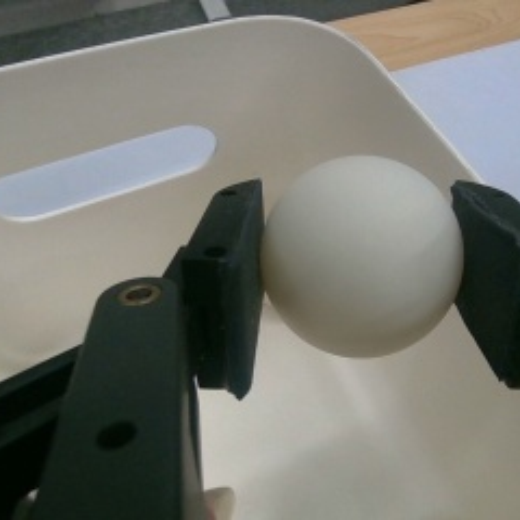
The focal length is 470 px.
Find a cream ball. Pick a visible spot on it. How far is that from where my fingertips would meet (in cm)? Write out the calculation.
Where the fingertips would meet: at (347, 239), depth ≈ 10.8 cm
Cream ball: at (362, 256), depth ≈ 9.7 cm
Ahead = object depth − fingertip depth = 9.7 − 10.8 = -1.1 cm
Right of the fingertips ≈ 0.3 cm
Down from the fingertips ≈ 0.4 cm
Distance = √(ahead² + right² + down²) = √((-1.1)² + 0.3² + 0.4²) = 1.2 cm
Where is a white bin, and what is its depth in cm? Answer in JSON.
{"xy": [29, 120], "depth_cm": 14.7}
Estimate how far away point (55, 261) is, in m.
0.19
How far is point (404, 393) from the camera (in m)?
0.24
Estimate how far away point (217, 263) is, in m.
0.08
